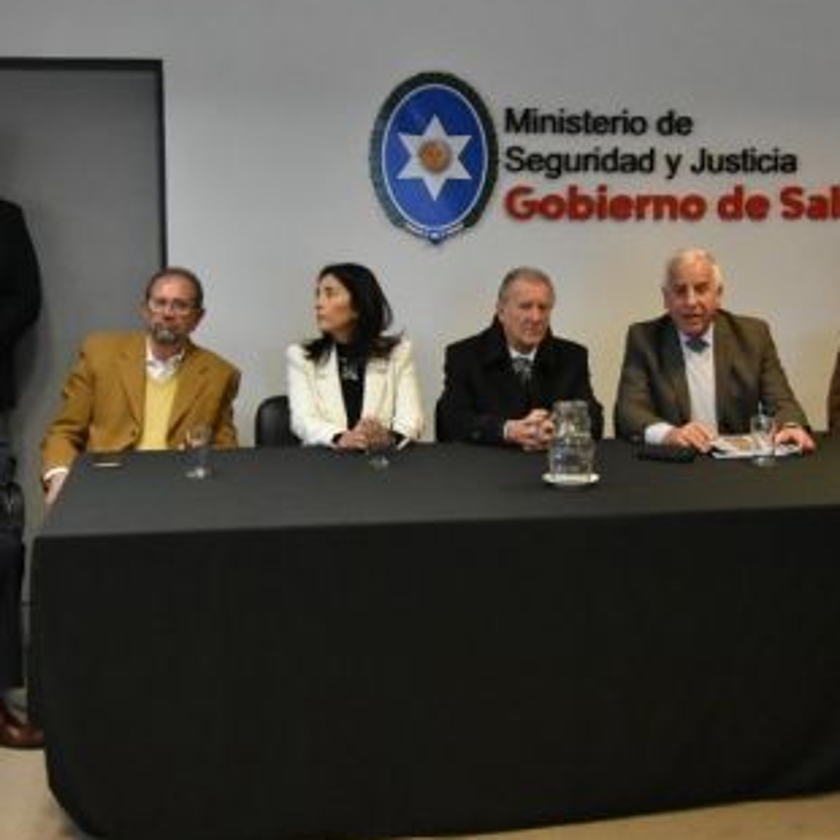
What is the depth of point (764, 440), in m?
3.848
